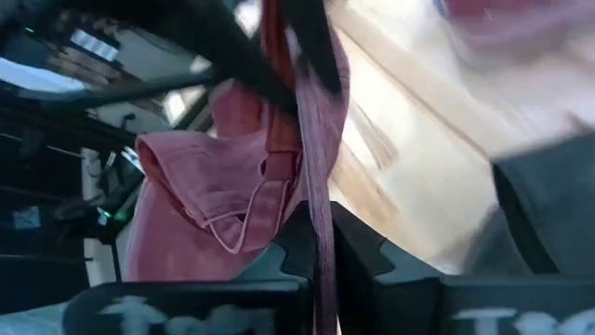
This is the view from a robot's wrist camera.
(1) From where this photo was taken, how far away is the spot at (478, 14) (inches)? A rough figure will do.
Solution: 13 inches
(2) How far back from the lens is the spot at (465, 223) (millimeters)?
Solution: 291 millimeters
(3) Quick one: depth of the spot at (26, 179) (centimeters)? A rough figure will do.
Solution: 216 centimeters
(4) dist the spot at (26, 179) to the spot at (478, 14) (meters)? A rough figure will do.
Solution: 2.84 meters
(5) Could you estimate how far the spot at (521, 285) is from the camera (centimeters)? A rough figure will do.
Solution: 3 centimeters
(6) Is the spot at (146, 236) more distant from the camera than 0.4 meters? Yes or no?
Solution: no
